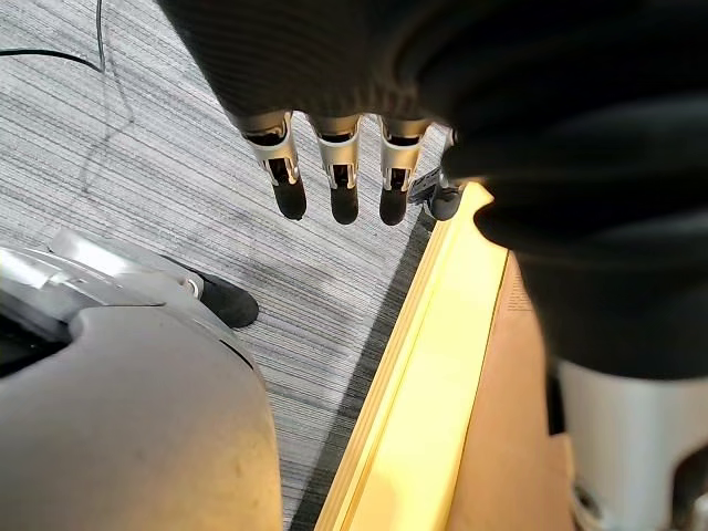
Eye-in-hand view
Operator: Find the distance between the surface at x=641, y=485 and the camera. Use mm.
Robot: ~56 mm
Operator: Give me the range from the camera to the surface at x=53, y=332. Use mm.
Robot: ~97 mm
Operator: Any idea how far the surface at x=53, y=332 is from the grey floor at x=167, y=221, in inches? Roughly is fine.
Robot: ~18 in
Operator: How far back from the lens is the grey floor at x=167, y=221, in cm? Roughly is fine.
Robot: ~50 cm
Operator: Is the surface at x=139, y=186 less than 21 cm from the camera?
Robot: no
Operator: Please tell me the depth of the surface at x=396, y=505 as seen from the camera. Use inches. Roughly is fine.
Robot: ~17 in
